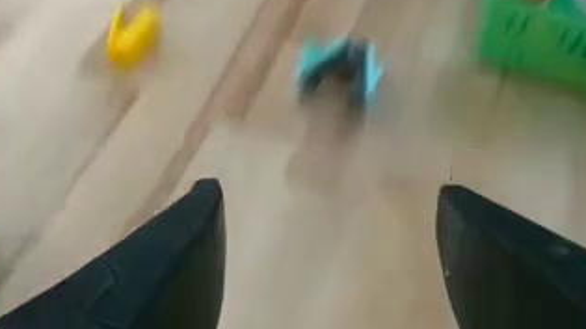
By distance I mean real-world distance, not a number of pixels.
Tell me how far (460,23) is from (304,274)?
0.201m

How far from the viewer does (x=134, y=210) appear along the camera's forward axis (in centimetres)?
28.0

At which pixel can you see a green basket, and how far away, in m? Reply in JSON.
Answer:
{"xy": [568, 51], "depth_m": 0.332}

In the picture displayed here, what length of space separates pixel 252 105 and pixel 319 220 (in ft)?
0.247

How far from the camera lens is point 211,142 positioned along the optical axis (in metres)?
0.305

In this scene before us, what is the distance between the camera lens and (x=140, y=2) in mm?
360

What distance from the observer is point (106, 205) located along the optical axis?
0.280 m

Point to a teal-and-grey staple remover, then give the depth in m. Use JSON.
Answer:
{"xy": [341, 69], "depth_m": 0.334}

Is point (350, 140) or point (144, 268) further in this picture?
point (350, 140)

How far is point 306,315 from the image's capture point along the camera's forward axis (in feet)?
0.860

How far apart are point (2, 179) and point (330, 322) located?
165 millimetres

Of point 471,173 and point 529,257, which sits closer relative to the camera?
point 529,257

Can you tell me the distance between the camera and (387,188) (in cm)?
30.0

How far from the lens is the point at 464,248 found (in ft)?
0.314

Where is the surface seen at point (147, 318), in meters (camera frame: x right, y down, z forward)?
(-0.016, 0.016, 0.066)

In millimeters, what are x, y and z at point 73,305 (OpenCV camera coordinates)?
(-23, 15, 65)

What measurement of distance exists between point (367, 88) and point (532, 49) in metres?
0.099

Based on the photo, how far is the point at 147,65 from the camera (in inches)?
12.98
